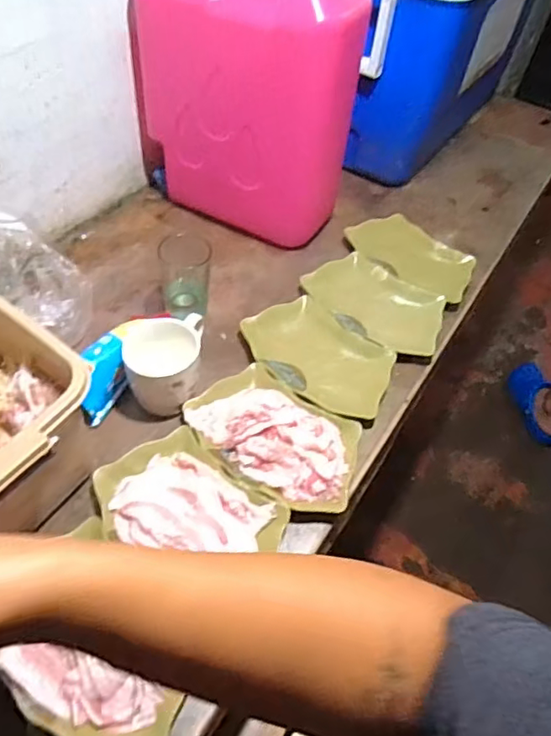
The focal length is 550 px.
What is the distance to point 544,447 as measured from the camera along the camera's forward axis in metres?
1.635

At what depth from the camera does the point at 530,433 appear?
1.651m

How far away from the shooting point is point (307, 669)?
23.5cm

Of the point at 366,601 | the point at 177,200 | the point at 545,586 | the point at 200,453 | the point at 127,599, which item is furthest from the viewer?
the point at 545,586

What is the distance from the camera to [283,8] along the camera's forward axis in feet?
2.165

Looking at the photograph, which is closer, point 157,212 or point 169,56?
point 169,56

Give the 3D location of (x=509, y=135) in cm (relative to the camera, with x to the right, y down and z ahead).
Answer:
(52.8, -52.4, 122.4)

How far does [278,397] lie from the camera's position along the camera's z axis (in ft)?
2.316

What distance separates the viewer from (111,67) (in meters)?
0.817

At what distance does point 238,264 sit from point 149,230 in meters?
0.176

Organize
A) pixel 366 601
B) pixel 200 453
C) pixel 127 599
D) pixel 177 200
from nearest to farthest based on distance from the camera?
pixel 127 599 → pixel 366 601 → pixel 200 453 → pixel 177 200

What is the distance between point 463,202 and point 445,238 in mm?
121

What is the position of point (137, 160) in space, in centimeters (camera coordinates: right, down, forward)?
(-25.1, -37.8, 97.8)

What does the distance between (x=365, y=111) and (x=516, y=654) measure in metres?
0.919

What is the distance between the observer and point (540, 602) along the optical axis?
152.1 cm

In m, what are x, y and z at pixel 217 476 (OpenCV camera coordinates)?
(-0.066, 0.122, 0.638)

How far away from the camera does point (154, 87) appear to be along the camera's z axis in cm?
80.9

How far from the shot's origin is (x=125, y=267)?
2.898 feet

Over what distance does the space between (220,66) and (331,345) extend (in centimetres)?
41.0

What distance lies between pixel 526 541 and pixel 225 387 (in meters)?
1.187

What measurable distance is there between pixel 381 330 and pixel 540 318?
1281 mm

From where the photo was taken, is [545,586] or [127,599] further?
[545,586]

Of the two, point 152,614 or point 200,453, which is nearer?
point 152,614
